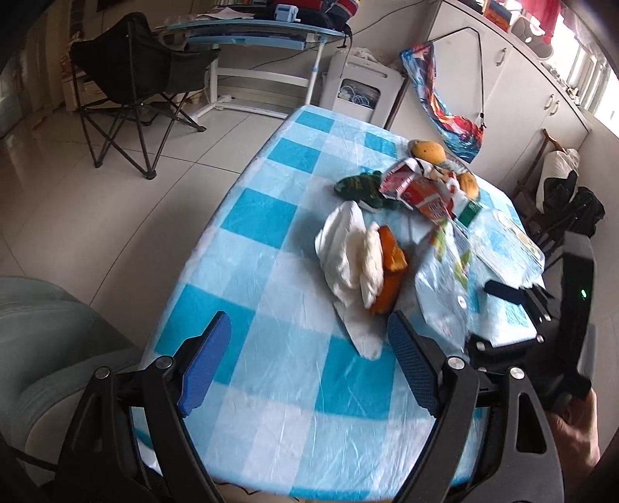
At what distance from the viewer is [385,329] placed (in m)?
0.17

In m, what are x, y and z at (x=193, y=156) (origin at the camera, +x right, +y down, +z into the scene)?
(-0.497, -0.414, 0.894)

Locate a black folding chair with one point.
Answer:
(128,77)

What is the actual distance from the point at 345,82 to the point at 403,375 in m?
1.22

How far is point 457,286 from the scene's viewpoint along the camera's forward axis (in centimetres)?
17.0

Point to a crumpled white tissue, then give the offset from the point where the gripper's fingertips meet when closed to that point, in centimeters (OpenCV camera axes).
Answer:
(348, 252), offset (2.9, -3.4, 4.1)

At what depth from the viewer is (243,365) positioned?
0.444ft

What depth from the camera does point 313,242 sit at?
8.09 inches

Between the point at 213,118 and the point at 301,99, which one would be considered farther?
the point at 301,99

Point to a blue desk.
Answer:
(255, 35)

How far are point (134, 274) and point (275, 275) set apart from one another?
61.8cm

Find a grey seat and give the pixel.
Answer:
[50,329]

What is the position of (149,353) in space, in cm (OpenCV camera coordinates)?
(-10.4, 6.7, 12.1)

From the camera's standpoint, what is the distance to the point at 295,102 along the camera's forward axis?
1.27m

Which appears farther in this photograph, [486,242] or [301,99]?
[301,99]

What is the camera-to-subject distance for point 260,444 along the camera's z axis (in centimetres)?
10.6

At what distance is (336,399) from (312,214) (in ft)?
0.53

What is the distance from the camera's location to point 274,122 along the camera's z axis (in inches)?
46.14

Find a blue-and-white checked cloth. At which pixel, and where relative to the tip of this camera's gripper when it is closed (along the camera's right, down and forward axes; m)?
[270, 293], offset (-0.027, -0.004, 0.039)

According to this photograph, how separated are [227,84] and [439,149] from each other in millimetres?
1486

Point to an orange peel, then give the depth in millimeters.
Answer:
(391,266), 169 millimeters

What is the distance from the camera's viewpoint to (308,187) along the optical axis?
9.64 inches
